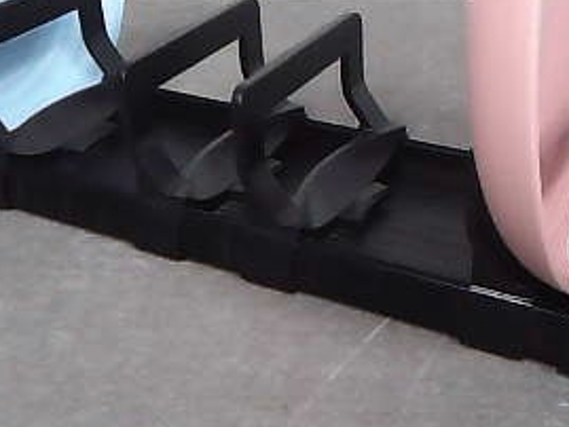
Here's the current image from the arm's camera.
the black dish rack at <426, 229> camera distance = 40.9 cm.
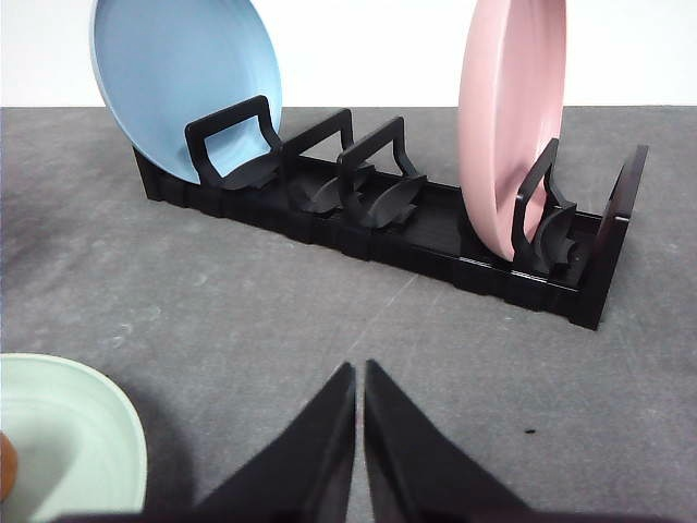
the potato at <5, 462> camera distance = 20.8 cm.
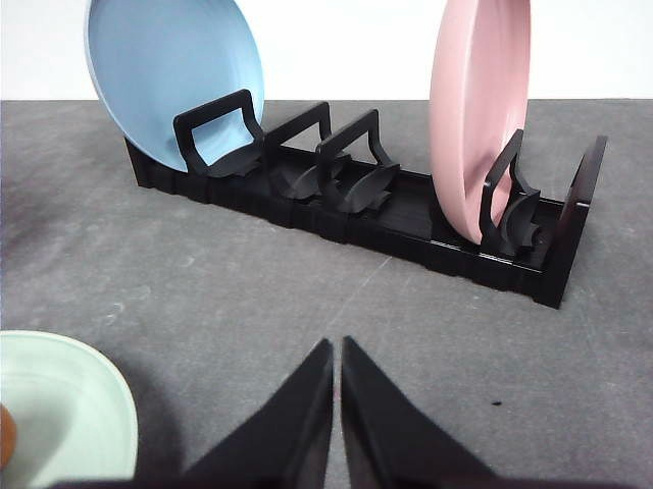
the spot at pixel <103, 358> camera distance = 24.3 cm.
